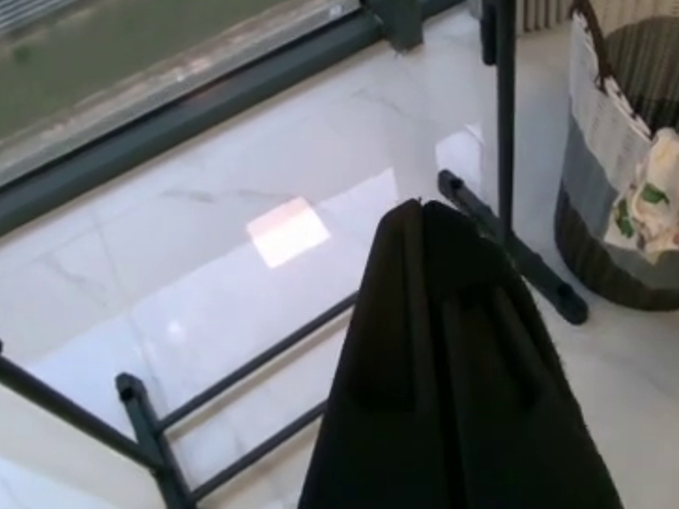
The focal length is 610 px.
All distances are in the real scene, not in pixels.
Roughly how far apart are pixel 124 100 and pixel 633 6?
1.042 meters

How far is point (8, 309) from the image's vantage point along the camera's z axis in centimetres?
124.9

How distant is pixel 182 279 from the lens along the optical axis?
1.211 meters

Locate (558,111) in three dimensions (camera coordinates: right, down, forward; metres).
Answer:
(0.474, -0.309, 1.289)

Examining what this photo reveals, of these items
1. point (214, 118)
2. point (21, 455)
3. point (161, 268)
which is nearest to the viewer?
point (21, 455)

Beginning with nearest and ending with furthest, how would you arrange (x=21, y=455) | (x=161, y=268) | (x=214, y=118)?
(x=21, y=455)
(x=161, y=268)
(x=214, y=118)

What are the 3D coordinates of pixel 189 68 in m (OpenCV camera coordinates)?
(-0.339, -0.424, 1.392)

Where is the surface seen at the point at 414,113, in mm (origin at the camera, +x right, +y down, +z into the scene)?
(169, -316, 1355)

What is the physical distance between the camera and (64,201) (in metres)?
1.377

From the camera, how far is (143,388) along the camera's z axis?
3.566ft

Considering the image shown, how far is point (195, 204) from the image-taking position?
1.316 metres

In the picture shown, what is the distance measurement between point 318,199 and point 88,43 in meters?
0.565

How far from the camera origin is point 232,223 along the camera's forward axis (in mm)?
1268

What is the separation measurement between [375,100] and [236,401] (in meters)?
0.745

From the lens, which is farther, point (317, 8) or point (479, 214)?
point (317, 8)

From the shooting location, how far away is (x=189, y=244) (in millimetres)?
1255

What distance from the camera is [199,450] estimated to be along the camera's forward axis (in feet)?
3.325

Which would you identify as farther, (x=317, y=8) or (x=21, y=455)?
(x=317, y=8)

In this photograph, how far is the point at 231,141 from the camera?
1404 mm

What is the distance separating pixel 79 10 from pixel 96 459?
84.4 cm

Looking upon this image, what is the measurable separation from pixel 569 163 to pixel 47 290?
1.024 metres

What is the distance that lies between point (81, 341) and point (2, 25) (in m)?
0.612

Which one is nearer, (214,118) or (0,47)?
(0,47)
